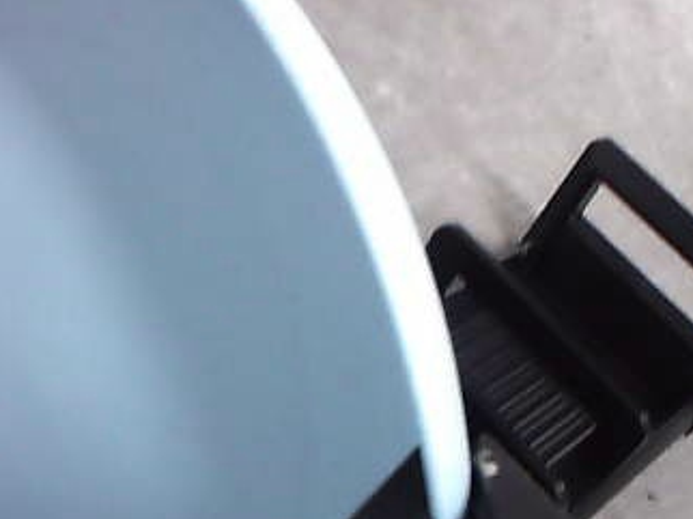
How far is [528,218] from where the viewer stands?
49.9 cm

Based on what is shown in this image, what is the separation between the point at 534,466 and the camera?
297 millimetres

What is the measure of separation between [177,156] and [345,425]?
0.048 meters

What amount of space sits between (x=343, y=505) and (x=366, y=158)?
0.060 meters

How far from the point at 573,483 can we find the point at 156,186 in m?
0.233

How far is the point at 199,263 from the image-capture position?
155 millimetres

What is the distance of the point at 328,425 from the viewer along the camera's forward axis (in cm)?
14.2

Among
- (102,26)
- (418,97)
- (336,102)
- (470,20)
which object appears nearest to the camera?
(336,102)

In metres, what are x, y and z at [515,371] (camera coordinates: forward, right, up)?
(0.343, 0.060, -0.040)

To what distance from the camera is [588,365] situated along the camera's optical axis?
0.330 meters

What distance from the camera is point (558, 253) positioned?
44.9 cm

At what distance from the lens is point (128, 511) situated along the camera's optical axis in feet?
0.573

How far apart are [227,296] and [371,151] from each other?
0.056 m

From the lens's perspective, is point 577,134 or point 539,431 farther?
point 577,134

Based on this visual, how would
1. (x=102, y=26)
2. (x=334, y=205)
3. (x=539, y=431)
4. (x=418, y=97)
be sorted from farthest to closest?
(x=418, y=97) > (x=539, y=431) > (x=102, y=26) > (x=334, y=205)

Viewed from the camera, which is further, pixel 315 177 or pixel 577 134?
pixel 577 134

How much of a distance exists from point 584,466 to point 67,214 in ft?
0.752

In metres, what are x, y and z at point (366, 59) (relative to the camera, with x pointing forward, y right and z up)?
(0.548, 0.012, 0.112)

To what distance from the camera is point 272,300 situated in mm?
146

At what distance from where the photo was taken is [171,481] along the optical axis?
16.9 centimetres

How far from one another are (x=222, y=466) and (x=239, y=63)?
0.066 m

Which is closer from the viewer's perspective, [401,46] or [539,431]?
[539,431]

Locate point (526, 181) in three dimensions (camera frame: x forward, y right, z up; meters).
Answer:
(0.519, 0.096, 0.042)
